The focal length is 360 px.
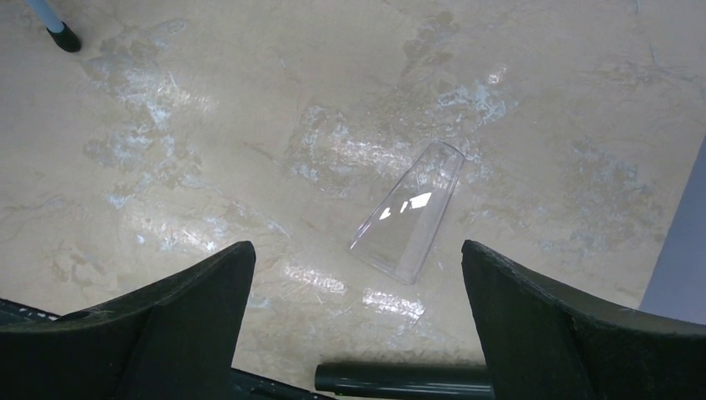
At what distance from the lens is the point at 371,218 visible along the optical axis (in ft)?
1.214

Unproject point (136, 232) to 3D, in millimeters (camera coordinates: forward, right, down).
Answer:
(379, -236, 29)

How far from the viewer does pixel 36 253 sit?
15.15 inches

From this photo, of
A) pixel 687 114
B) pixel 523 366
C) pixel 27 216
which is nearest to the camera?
pixel 523 366

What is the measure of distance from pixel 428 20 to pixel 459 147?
12.8 cm

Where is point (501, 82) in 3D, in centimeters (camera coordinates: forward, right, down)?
(35.4, 14.0, -12.1)

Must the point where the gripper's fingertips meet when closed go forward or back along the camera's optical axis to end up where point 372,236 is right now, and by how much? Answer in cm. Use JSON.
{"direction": "forward", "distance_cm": 22.3}

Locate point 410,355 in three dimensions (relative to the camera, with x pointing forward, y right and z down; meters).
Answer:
(0.382, 0.054, 0.159)

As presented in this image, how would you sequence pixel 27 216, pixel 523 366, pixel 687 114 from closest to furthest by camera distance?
pixel 523 366 → pixel 687 114 → pixel 27 216

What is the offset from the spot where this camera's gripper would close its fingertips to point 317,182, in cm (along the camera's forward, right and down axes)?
(22.0, -4.1, -4.9)

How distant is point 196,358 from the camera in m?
0.096

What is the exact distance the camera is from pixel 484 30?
0.350m

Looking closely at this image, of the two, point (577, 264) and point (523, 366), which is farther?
point (577, 264)

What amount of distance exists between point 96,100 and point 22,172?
11.3 centimetres

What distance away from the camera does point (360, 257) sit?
1.227 ft

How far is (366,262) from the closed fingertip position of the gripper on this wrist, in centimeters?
22.9

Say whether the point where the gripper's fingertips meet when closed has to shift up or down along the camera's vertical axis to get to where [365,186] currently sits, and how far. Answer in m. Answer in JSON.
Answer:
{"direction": "up", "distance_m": 0.045}

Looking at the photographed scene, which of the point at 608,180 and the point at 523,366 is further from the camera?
the point at 608,180

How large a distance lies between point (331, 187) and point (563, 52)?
263 millimetres

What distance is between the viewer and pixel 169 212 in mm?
376

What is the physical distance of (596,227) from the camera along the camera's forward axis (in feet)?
1.193

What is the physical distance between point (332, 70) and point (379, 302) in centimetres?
24.0

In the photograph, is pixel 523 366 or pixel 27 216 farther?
pixel 27 216

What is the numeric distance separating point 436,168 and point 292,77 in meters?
0.171

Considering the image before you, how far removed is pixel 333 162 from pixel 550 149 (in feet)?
0.713

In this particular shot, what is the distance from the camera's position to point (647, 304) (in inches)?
14.47

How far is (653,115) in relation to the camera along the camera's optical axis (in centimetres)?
35.2
